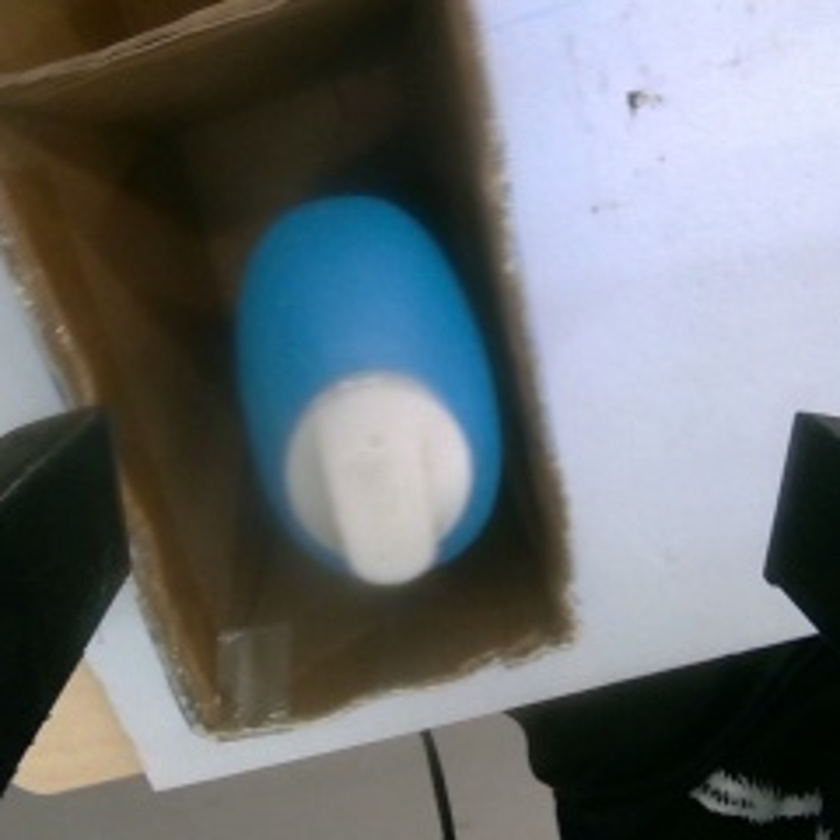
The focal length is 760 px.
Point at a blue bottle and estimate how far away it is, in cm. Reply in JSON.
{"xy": [362, 358], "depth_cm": 14.7}
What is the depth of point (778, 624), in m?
0.356
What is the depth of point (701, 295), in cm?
31.3
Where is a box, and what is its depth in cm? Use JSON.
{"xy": [138, 218], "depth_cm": 22.8}
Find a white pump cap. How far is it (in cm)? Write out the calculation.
Position in the image: (379, 463)
Edges: (307, 409), (448, 530)
Apparent size = √((448 − 307)² + (530 − 409)²) = 186 px
Physical size ≈ 3.3 cm
Distance from the camera = focal length × physical size ÷ apparent size = 760 × 3.3 ÷ 186 = 13.5 cm
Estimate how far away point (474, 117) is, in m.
0.145
